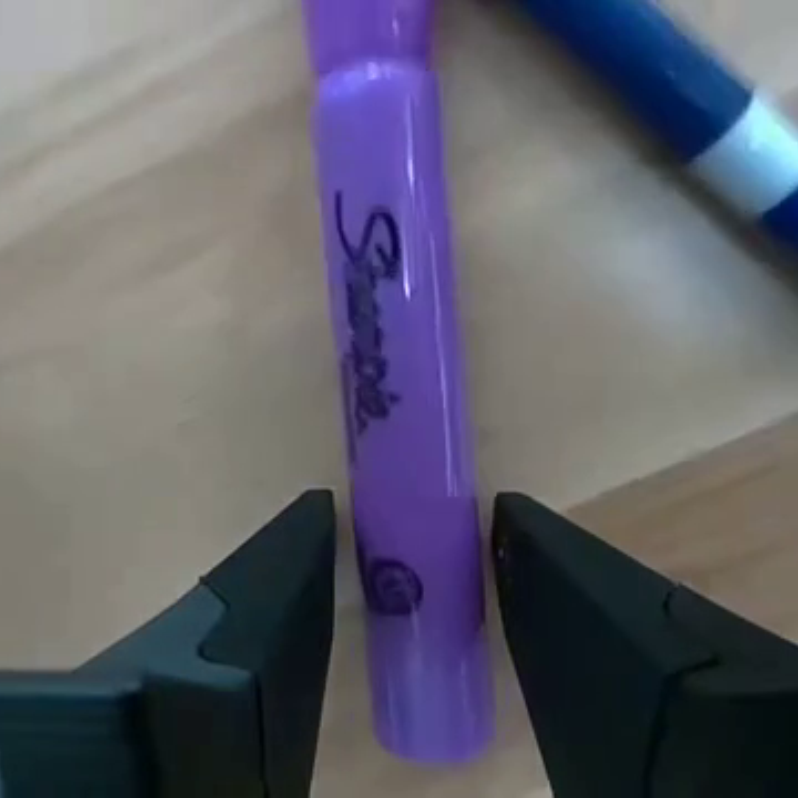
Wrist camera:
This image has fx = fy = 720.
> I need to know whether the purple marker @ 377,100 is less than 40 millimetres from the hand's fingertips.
no
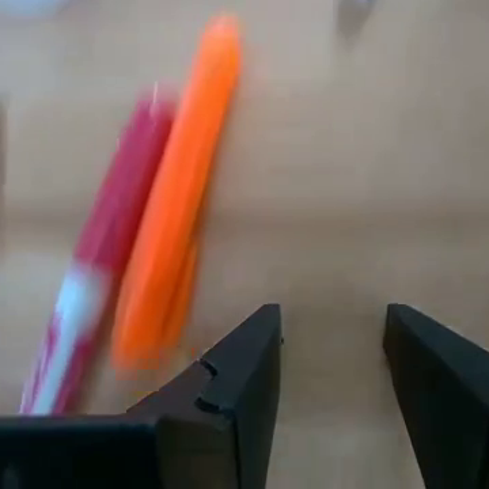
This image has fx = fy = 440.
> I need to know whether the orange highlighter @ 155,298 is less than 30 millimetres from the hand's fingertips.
no
